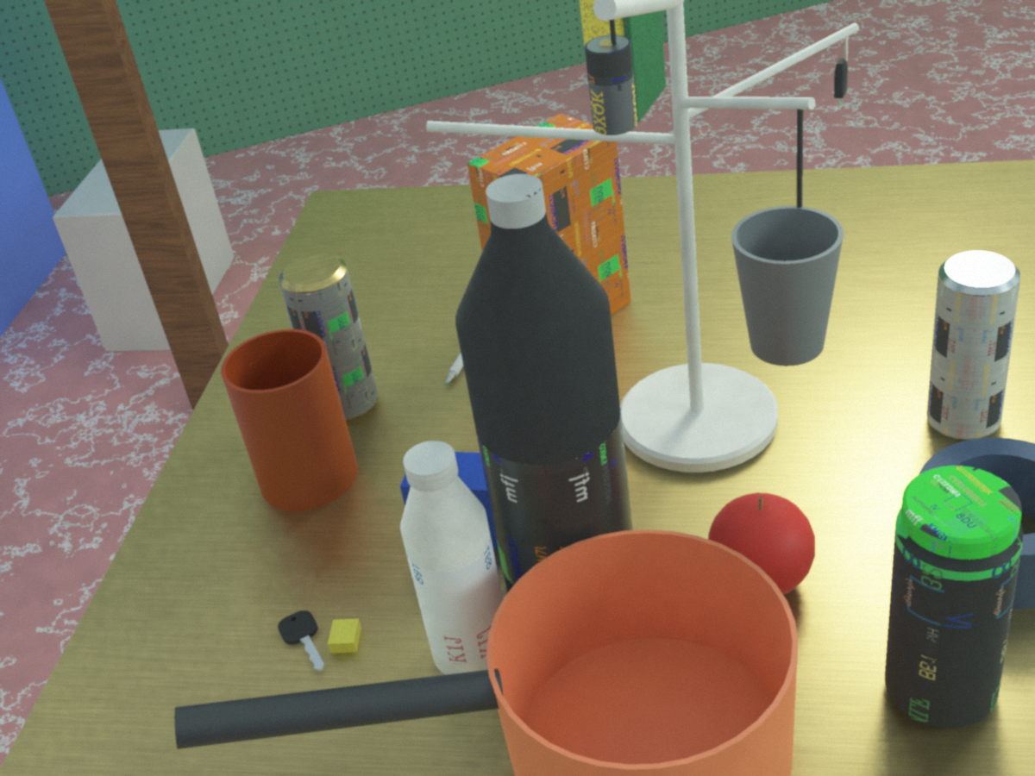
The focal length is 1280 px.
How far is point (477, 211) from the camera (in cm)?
104.7
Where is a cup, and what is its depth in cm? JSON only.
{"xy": [787, 288], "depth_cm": 76.5}
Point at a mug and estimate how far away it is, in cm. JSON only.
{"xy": [291, 418], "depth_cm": 91.3}
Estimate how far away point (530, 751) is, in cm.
67.1
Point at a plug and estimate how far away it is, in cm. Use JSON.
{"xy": [840, 80], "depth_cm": 87.7}
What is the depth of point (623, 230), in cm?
108.3
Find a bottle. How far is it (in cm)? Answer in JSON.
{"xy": [449, 559], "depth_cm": 75.0}
